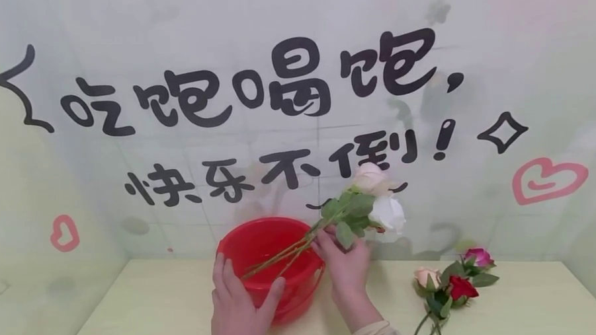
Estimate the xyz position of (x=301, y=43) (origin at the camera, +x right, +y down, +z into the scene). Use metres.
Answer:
(0.004, -0.196, 0.465)

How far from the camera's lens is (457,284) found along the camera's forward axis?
0.601 m

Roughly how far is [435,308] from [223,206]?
463 millimetres

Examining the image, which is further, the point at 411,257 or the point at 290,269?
the point at 411,257

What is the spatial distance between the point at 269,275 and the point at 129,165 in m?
0.351

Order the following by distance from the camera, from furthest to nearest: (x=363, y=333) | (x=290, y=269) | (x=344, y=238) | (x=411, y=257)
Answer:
(x=411, y=257), (x=290, y=269), (x=344, y=238), (x=363, y=333)

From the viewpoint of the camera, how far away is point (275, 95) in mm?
504

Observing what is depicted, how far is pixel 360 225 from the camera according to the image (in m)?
0.547

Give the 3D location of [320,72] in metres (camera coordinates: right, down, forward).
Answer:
(0.034, -0.159, 0.492)

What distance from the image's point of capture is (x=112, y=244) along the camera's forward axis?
2.313ft

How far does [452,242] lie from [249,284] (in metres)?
0.449

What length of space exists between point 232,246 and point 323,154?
0.253 meters

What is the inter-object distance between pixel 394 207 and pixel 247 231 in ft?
0.882

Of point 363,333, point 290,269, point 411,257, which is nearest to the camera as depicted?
point 363,333

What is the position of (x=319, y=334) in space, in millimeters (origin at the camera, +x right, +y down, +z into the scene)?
(39, 344, 575)

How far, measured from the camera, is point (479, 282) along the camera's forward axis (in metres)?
0.645

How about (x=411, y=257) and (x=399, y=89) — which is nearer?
(x=399, y=89)

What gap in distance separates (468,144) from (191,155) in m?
0.492

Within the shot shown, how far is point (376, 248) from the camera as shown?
0.708 m

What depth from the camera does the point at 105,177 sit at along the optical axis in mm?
615

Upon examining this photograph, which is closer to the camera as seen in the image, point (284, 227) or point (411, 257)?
point (284, 227)

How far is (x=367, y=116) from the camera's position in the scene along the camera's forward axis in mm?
543

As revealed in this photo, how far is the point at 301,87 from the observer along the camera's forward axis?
0.502 m
